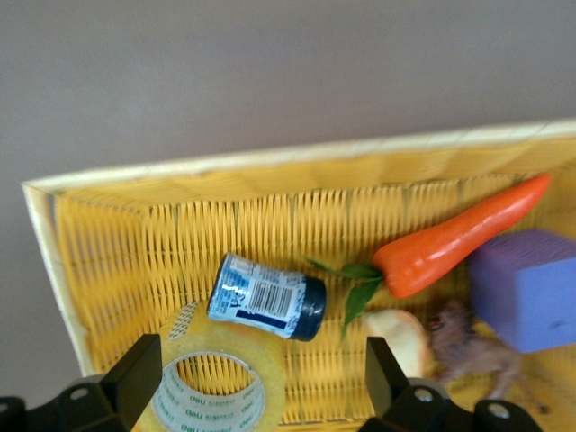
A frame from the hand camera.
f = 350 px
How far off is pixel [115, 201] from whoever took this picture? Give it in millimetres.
around 233 millimetres
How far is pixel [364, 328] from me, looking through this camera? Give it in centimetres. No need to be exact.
around 24 centimetres
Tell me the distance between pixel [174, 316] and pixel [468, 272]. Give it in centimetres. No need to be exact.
around 23 centimetres
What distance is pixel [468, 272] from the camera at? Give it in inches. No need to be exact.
around 11 inches
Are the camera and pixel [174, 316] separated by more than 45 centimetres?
no
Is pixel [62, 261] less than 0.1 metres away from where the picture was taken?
no
